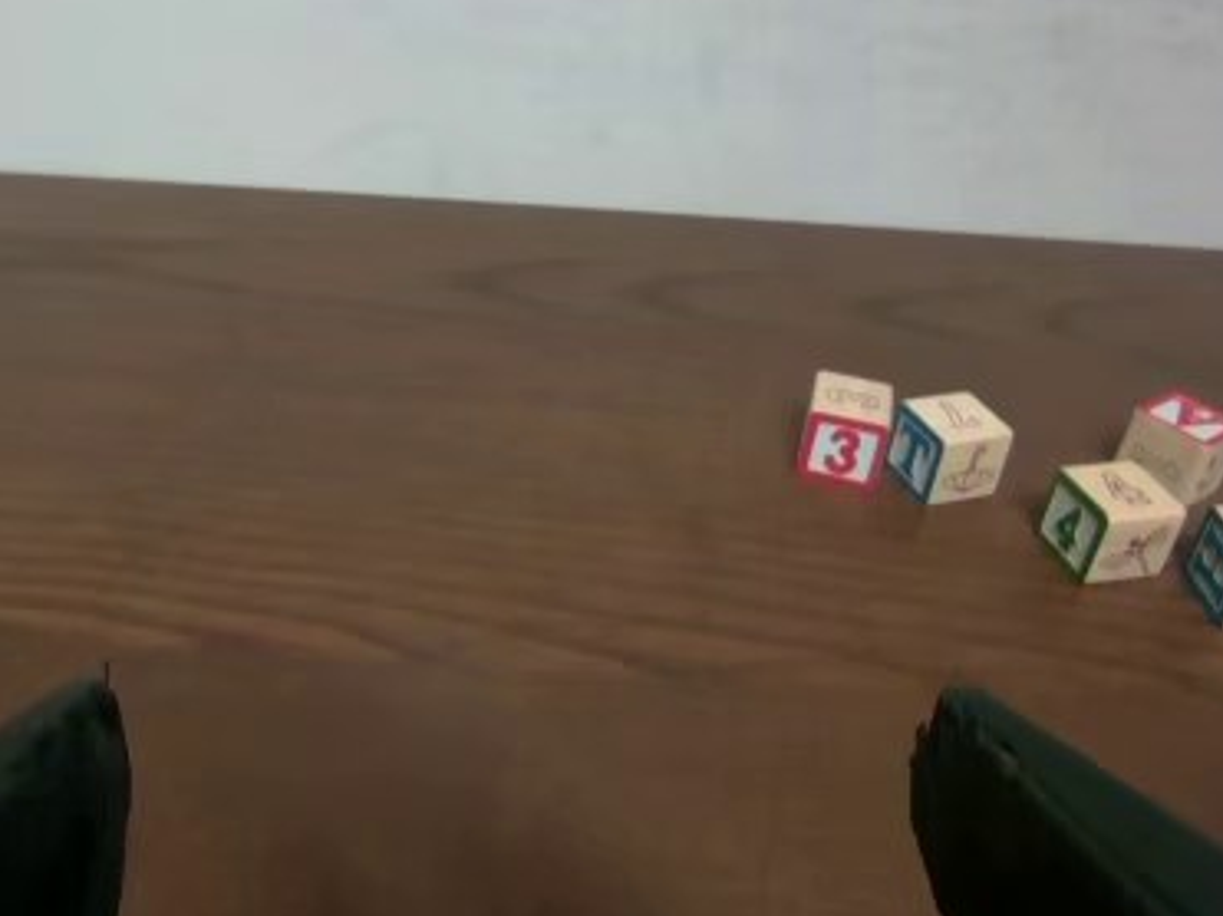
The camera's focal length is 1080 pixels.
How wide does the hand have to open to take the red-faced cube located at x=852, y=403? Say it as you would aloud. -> three centimetres
